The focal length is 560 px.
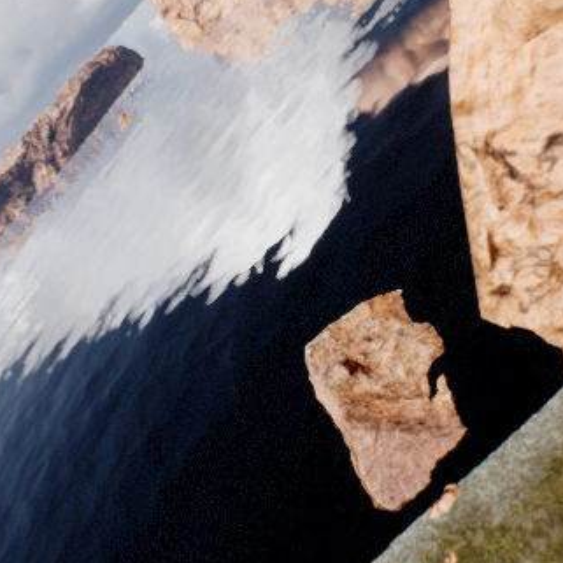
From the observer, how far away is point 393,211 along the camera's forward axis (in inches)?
1749

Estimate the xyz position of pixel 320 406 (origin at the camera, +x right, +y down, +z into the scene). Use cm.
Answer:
(263, 813, 3818)

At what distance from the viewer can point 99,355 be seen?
231ft

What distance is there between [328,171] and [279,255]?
10247 mm

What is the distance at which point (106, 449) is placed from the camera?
182 feet

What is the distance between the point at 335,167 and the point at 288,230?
312 inches

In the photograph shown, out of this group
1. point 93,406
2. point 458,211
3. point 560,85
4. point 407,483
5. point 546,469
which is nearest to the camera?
point 546,469

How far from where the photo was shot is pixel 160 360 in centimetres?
5815

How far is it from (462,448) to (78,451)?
4359 centimetres

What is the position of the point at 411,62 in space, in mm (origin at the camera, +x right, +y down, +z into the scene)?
(13551, -22976, 56589)

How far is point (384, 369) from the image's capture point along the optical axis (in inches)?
1377

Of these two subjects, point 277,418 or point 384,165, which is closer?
point 277,418

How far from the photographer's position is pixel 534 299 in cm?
2964

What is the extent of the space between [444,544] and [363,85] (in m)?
48.9

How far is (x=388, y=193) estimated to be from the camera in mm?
46282

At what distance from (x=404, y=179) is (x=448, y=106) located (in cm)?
810

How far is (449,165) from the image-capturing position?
1678 inches

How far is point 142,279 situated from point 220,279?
777 inches

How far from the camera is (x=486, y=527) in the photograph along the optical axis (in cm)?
2514

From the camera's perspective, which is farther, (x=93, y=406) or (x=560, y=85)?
(x=93, y=406)

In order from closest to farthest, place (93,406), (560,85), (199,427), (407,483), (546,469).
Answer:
(546,469), (560,85), (407,483), (199,427), (93,406)

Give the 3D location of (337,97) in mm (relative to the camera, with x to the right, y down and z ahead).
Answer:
(6670, -21883, 64454)
